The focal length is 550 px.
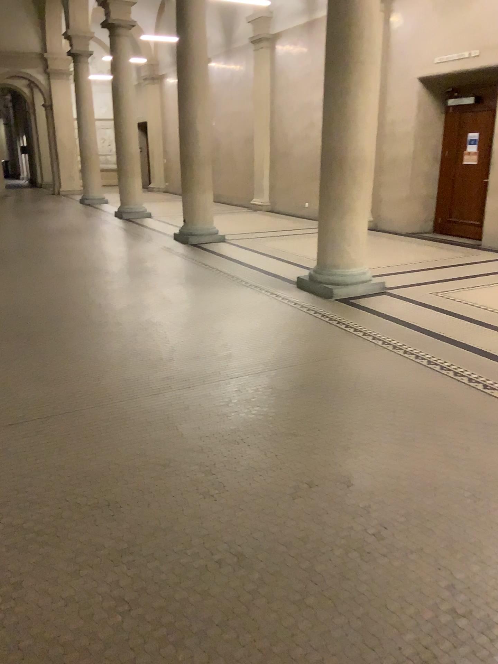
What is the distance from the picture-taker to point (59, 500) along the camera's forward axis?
8.07 feet

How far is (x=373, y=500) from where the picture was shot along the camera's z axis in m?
2.46

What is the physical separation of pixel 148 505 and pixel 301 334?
8.16ft

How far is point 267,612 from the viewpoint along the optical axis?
187 centimetres

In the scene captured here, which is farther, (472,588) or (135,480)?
(135,480)

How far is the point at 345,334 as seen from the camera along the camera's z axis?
466cm

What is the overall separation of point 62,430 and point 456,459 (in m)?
2.11

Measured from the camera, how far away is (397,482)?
2594 millimetres

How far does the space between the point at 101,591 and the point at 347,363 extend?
253 cm

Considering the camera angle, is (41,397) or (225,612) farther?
(41,397)

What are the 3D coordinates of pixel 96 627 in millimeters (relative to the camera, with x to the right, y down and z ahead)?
(-500, 997, 1811)

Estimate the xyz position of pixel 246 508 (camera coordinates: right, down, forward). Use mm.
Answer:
(-7, 804, 2410)

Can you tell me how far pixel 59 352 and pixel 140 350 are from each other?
0.60 meters

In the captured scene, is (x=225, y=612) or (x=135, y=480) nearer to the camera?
(x=225, y=612)

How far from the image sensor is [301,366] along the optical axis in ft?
13.1

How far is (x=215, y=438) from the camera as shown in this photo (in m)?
3.00

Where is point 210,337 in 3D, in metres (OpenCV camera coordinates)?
(-0.31, 0.10, 4.55)

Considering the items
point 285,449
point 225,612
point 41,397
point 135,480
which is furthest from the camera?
point 41,397

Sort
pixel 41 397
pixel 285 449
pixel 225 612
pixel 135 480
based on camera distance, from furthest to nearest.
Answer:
pixel 41 397 > pixel 285 449 > pixel 135 480 > pixel 225 612

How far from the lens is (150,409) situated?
3320mm

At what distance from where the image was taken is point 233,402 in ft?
11.3

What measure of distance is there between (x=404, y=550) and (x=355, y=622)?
1.43ft

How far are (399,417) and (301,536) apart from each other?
1.24 metres
